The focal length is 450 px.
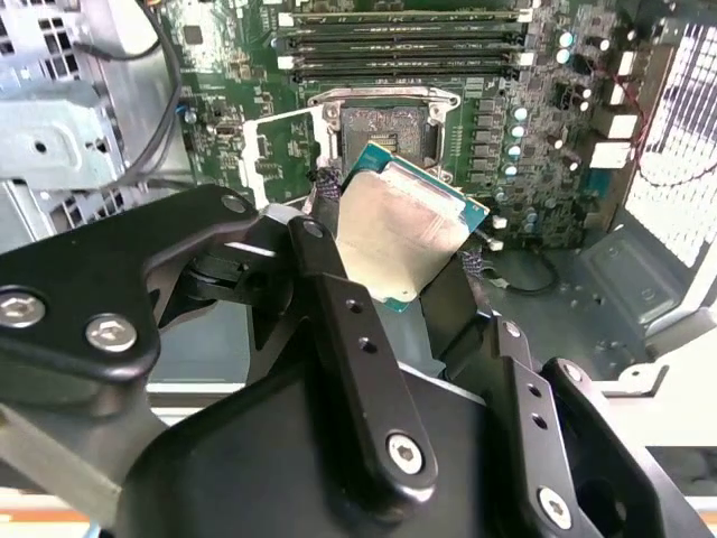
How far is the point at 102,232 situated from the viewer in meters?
0.076

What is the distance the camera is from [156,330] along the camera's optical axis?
0.215 feet

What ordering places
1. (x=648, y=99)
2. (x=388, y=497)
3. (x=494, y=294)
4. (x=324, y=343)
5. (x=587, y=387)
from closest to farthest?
(x=388, y=497), (x=324, y=343), (x=587, y=387), (x=648, y=99), (x=494, y=294)

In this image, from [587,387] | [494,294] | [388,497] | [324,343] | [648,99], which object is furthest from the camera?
[494,294]

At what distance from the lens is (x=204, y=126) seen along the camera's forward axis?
0.312 meters

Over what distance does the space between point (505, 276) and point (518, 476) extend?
28.2cm

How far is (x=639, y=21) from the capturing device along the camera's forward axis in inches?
10.45

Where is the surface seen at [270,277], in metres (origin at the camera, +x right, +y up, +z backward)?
(-0.020, -0.003, -0.106)

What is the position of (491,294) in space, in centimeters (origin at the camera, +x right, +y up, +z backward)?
(9.8, -2.0, -32.4)

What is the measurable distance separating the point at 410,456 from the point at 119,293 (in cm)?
4.9

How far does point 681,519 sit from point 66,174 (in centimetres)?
29.3

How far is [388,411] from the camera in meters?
0.067

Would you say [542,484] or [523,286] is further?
[523,286]

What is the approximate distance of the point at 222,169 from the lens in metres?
0.330

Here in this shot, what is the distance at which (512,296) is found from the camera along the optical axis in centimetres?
32.0

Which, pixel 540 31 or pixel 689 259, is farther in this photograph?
pixel 540 31

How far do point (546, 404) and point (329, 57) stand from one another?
0.257 metres

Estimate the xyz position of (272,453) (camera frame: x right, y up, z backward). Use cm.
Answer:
(-1.1, -2.5, -6.0)

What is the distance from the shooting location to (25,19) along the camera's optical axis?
0.251 meters

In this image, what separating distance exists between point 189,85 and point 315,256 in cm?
25.2

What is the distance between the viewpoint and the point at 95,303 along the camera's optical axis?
0.064 metres

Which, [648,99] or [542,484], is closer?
[542,484]

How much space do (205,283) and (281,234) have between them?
0.074ft
